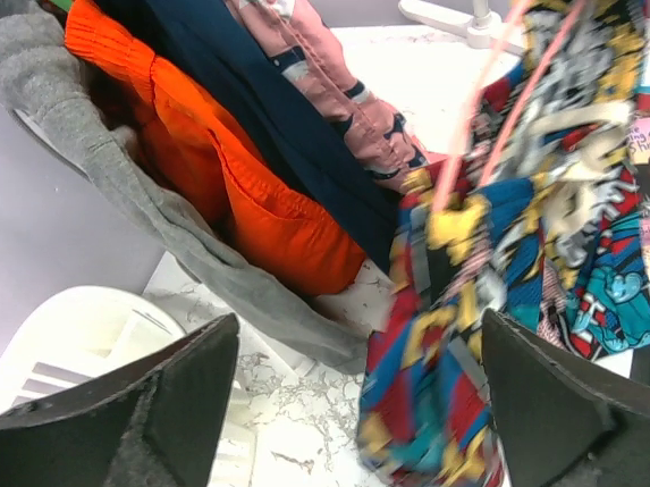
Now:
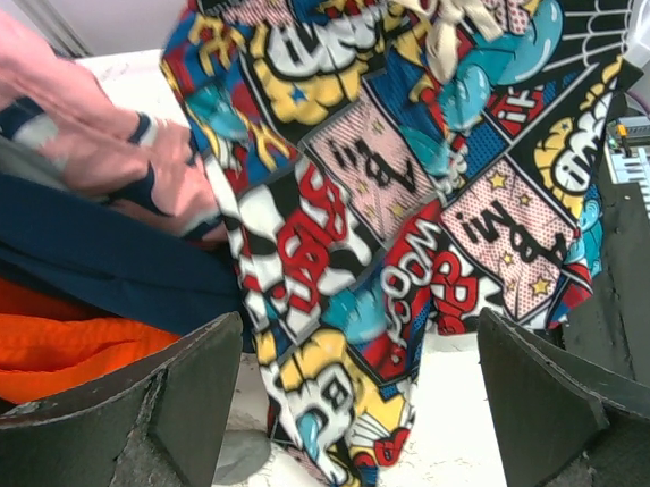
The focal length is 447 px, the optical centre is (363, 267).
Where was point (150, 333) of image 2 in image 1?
[327, 220]
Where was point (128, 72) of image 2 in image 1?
hidden
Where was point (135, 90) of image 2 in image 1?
hidden
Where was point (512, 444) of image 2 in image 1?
on the gripper
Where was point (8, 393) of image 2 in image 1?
[248, 223]
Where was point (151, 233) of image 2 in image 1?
[345, 150]
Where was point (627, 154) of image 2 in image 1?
out of view
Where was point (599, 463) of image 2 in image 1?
on the gripper
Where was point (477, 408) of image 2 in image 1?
hidden
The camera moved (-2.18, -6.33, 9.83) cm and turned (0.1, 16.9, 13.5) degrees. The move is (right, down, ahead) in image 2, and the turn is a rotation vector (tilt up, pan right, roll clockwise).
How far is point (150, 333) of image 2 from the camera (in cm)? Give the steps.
Match in image 1: (327, 220)
Lens distortion: small
Corrected for the turn = (327, 220) rotated by (-0.1, -16.9, -13.5) degrees = (177, 244)
Shift in y = 244 − 333 = -89 px
Pixels from centre = 244 − 267 = -23 px
Depth = (focal length × move down − pixels from centre × move ahead) / shift = (447 × (-6.33) − (-23) × 9.83) / (-89) = (-2829.51 − (-226.09)) / (-89) = -2603.42 / (-89) = 29.3 cm
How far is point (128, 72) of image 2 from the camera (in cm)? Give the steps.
Match in image 1: hidden, so can't triangulate
Depth ≈ 71.3 cm
